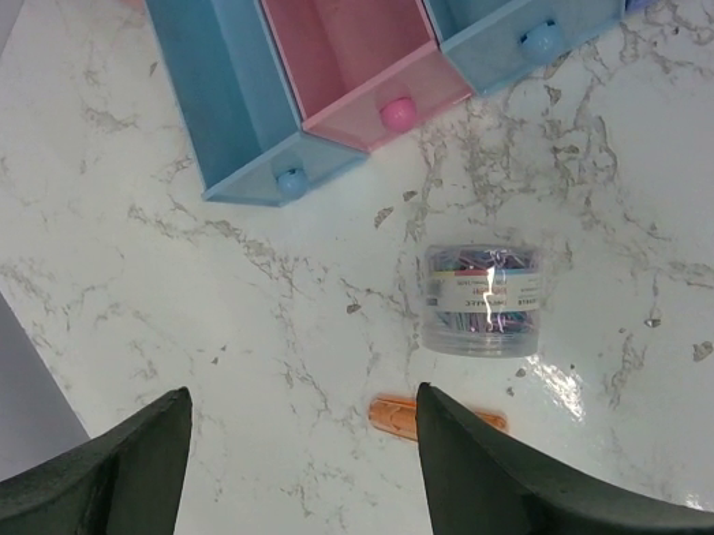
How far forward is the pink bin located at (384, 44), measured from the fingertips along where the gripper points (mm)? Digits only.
251
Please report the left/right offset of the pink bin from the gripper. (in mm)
right: 48
